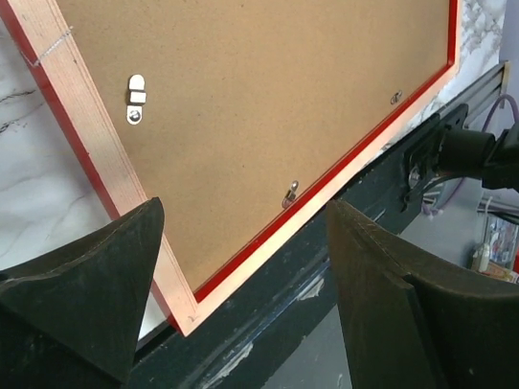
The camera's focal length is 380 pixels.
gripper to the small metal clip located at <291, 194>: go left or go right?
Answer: Right.
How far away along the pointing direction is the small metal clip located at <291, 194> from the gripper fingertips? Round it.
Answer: 0.08 m.
